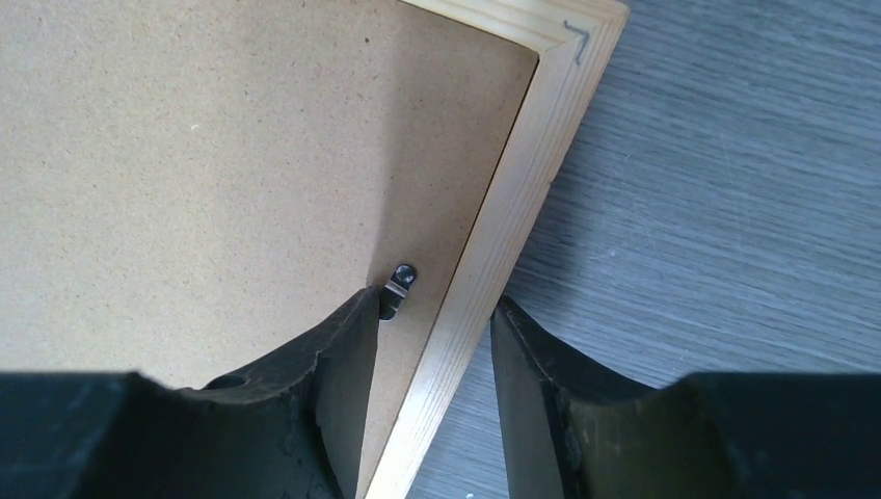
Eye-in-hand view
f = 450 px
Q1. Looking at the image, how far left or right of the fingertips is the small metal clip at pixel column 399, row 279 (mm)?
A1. About 11 mm left, I think.

